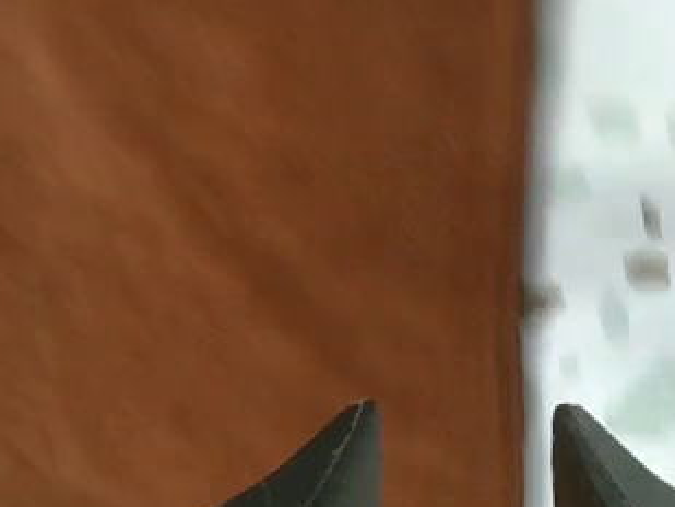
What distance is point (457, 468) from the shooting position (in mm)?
227

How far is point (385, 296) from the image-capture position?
21.9 centimetres

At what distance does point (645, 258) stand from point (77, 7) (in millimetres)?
152

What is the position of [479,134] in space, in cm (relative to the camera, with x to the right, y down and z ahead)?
(3.2, -2.7, 19.4)

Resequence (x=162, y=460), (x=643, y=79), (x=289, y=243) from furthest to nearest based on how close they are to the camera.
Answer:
(x=162, y=460) > (x=289, y=243) > (x=643, y=79)

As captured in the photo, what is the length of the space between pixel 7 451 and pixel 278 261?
14.0 cm

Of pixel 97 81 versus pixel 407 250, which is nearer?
pixel 407 250

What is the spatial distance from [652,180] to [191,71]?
4.48 inches

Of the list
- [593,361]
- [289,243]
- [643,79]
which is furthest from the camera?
[289,243]

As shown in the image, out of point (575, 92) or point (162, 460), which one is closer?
point (575, 92)

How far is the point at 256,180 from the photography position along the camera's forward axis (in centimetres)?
22.3

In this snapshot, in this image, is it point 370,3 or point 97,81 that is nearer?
point 370,3

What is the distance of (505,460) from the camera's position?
22.0 cm

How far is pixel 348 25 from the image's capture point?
199mm

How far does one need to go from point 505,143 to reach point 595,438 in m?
0.090

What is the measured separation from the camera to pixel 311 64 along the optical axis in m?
0.206

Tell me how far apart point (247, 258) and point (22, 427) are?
11.8cm

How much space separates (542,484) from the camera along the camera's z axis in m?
0.221

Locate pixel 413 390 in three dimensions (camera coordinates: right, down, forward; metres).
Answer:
(0.020, 0.036, 0.224)

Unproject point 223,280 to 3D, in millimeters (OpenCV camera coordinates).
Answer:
(-30, 8, 239)

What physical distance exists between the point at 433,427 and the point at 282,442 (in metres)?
0.050

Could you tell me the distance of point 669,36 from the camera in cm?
17.3

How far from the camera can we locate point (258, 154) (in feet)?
0.723
